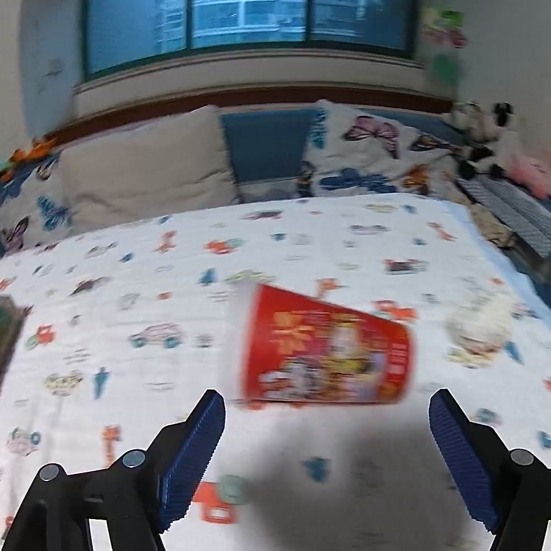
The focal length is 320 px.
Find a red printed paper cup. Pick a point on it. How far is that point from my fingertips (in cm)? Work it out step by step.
Where the fingertips would meet: pixel (323, 394), depth ~ 13.1 cm
Red printed paper cup: pixel (326, 349), depth ~ 18.4 cm
Ahead = object depth - fingertip depth = 18.4 - 13.1 = 5.3 cm
Right of the fingertips ~ 0.1 cm
Down from the fingertips ~ -1.2 cm
Straight-line distance = sqrt(ahead**2 + right**2 + down**2) = sqrt(5.3**2 + 0.1**2 + (-1.2)**2) = 5.4 cm
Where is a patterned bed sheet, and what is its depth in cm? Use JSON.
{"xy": [273, 545], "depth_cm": 15.0}
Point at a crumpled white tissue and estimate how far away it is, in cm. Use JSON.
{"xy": [477, 320], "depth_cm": 24.0}
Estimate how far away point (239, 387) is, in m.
0.180
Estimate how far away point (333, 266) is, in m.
0.351
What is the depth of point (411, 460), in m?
0.194
